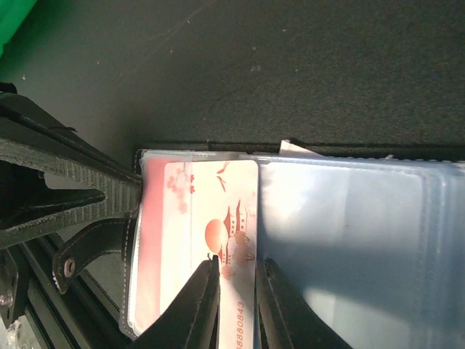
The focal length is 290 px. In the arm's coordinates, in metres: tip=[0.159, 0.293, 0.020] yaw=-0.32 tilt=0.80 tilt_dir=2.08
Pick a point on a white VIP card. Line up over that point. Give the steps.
White VIP card: pixel (208, 195)
Going straight down, the gripper lands at: (244, 271)
Offset right in the picture: about -0.017 m
Offset up in the picture: about 0.026 m
Picture right, in the arm's axes = (cos(yaw), sin(yaw)) = (cos(-0.32), sin(-0.32)) = (0.949, -0.315)
Picture up, in the arm's axes = (-sin(yaw), cos(yaw)) = (0.315, 0.949)
Move = offset right * picture right + offset up * picture up = -0.017 * (0.949, -0.315) + 0.026 * (0.315, 0.949) = (-0.008, 0.030) m
Target = tip + move = (0.159, 0.293) + (-0.008, 0.030) = (0.151, 0.323) m
Distance to move = sqrt((-0.008)^2 + 0.030^2) = 0.031 m
Lined up already (within 0.02 m)? 0.031 >= 0.02, so no
